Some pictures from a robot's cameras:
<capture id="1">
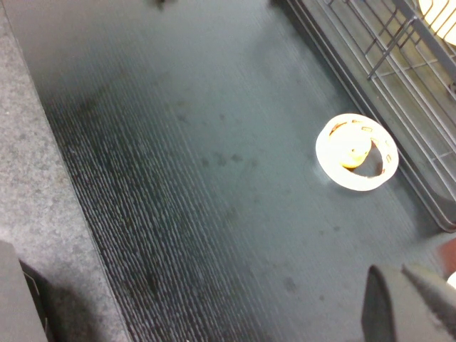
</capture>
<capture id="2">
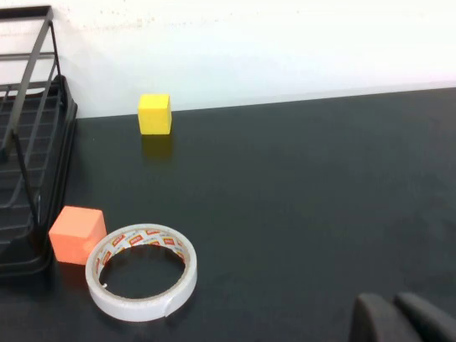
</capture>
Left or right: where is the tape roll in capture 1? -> Right
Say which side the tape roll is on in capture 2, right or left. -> Left
